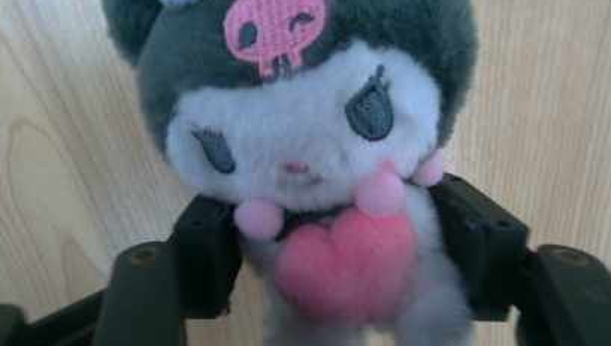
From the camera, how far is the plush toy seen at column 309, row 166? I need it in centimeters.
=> 6.9 cm
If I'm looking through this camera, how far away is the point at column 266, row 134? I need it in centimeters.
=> 6.7 cm
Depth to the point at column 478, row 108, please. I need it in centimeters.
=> 10.7 cm
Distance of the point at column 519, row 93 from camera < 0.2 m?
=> yes
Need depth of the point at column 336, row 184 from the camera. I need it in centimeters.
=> 7.0 cm
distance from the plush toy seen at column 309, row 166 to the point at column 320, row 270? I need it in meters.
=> 0.023 m
